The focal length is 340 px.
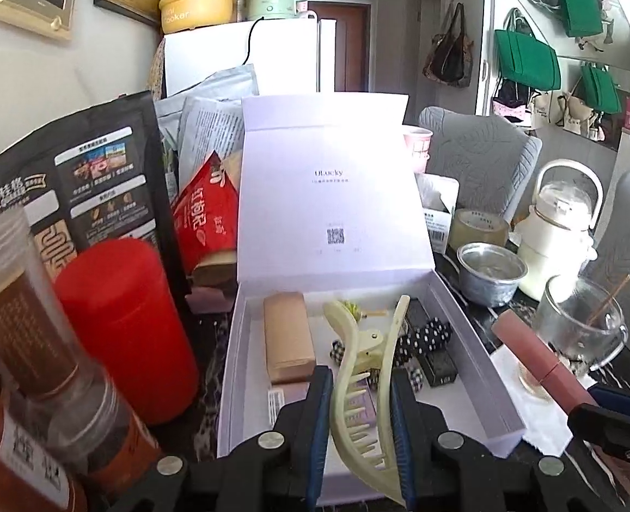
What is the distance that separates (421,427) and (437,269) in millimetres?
425

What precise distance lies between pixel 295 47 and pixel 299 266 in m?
0.804

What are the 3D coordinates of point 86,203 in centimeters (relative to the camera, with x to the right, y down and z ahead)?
(-22.3, -5.5, 26.7)

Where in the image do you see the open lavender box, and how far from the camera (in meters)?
[472,357], 0.274 meters

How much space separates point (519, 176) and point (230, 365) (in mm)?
608

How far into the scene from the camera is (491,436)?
22.4cm

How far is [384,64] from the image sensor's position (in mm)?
3101

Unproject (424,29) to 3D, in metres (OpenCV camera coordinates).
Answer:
(0.886, -2.048, 2.359)

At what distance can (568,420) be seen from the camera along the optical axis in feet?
0.353

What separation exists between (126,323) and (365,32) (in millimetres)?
4035

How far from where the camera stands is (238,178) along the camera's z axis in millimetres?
417

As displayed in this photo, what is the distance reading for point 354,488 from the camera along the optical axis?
0.189m

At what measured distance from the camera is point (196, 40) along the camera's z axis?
77.7 cm

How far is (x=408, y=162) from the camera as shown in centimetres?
42.7

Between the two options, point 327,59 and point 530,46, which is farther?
point 530,46

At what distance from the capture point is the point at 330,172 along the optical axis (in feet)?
1.360

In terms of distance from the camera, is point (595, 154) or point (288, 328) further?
point (595, 154)

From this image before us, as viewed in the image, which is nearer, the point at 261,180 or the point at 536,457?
the point at 536,457
